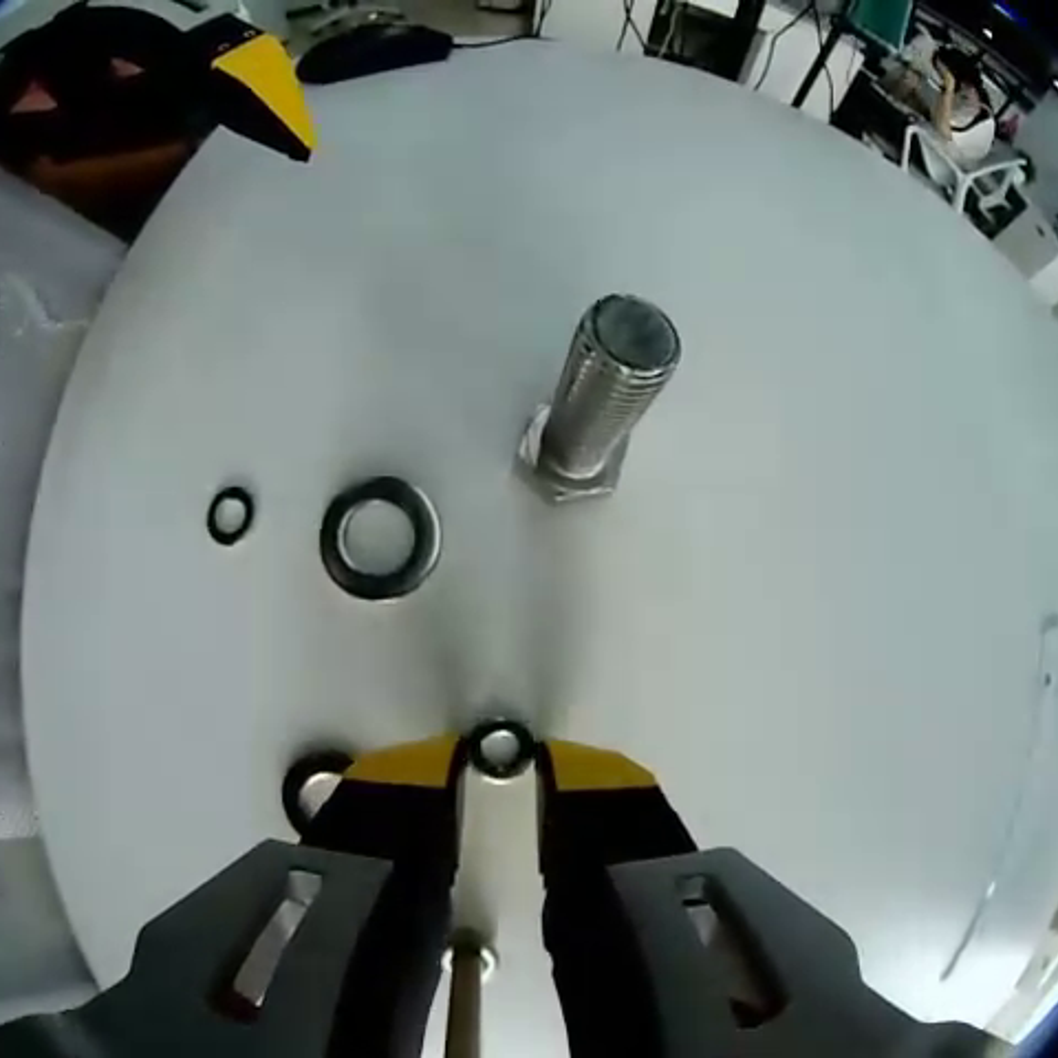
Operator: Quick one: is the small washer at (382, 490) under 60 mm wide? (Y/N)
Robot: Y
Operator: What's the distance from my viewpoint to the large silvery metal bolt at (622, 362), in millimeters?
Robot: 71
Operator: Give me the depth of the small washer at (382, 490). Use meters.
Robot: 0.132
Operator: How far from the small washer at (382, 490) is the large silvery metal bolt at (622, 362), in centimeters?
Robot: 8.1
